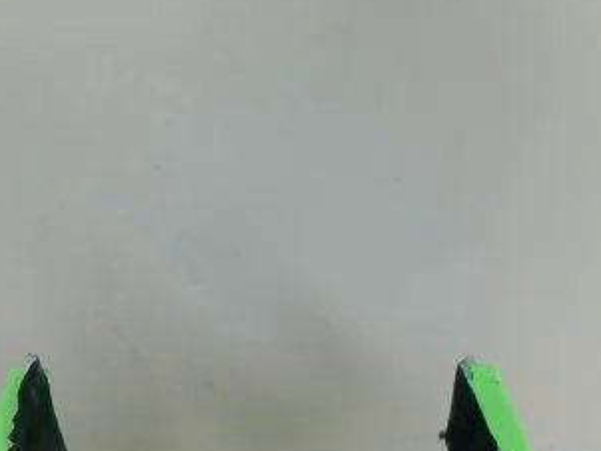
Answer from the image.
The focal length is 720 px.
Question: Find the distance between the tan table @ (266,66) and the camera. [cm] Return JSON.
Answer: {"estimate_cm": 26.1}

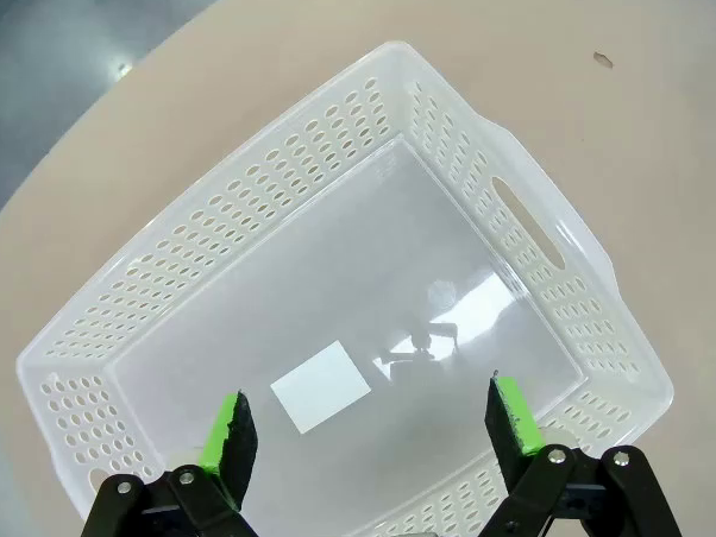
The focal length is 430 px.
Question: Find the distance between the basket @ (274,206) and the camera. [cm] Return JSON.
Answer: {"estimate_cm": 24.7}

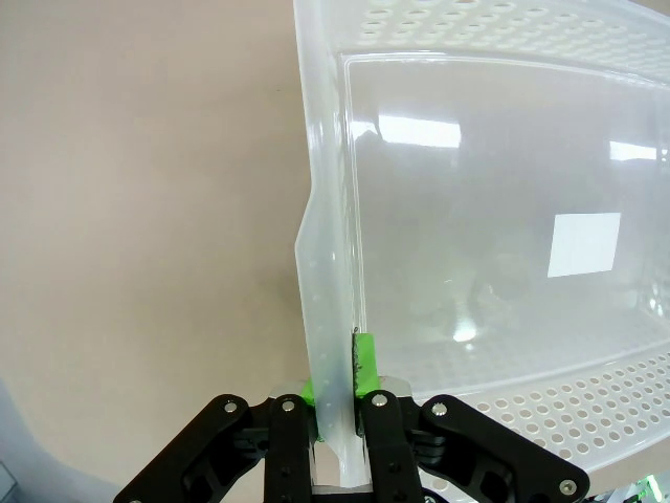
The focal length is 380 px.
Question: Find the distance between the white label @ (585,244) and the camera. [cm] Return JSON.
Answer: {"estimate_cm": 20.6}

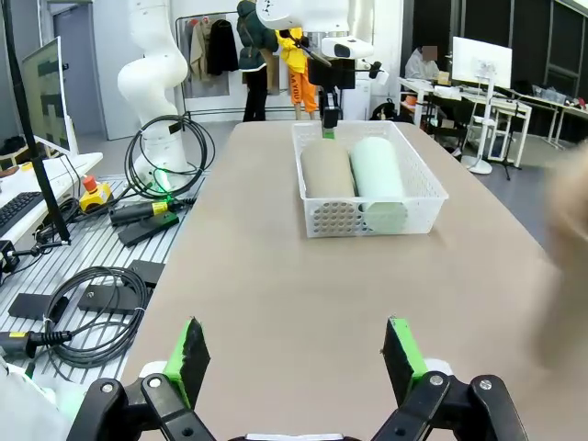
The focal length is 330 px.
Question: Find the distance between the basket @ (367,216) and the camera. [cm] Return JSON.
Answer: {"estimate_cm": 45.6}

